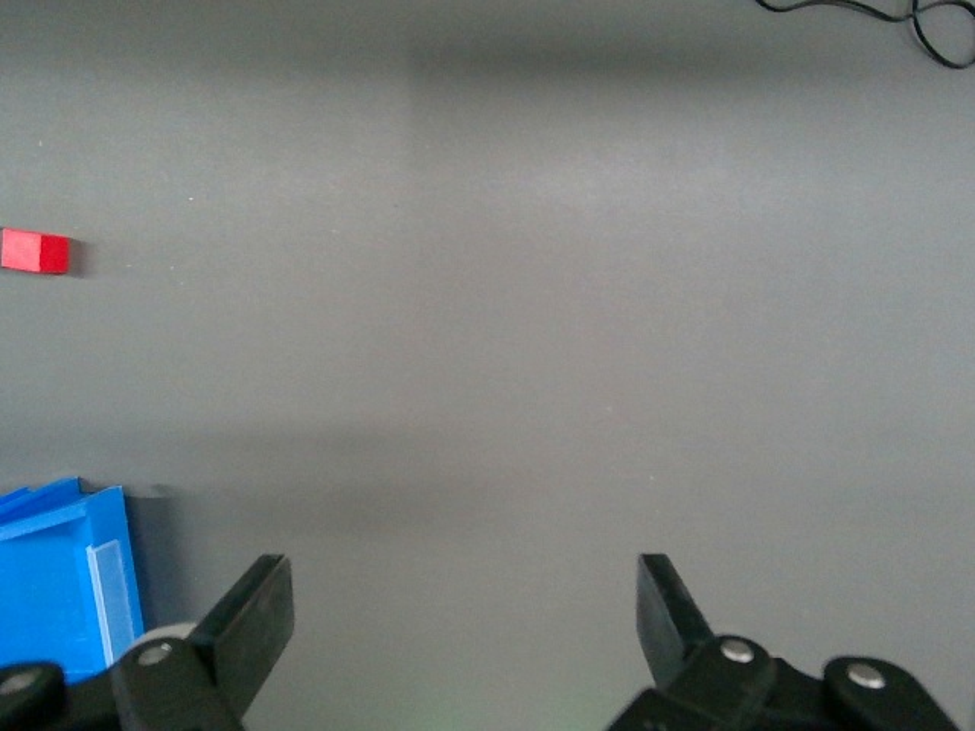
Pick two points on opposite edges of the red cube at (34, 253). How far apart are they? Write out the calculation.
Actual span: about 3.7 cm
Endpoints: (32, 271), (37, 232)
Apparent span = sqrt((37 - 32)^2 + (271 - 232)^2) = 39 px
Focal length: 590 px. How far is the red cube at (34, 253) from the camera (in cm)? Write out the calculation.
Distance = focal length * actual span / apparent span = 590 * 3.7 / 39 = 56.0 cm
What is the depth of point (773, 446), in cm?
59.8
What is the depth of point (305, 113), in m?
0.547
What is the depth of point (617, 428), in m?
0.597
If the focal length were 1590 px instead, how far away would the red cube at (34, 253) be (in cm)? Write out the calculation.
Distance = focal length * actual span / apparent span = 1590 * 3.7 / 39 = 150.8 cm
